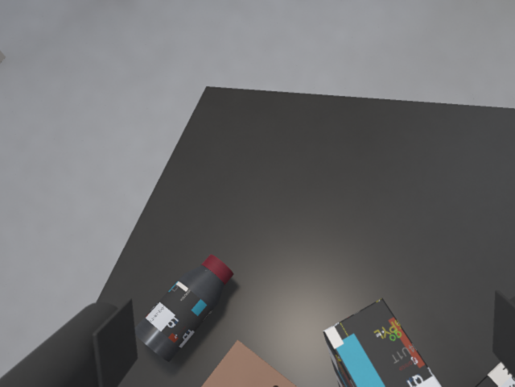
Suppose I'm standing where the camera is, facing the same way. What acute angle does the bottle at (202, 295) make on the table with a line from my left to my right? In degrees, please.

50

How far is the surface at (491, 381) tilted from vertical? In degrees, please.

90

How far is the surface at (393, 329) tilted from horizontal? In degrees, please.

0

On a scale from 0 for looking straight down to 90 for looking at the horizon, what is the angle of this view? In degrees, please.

37

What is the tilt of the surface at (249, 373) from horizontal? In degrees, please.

0

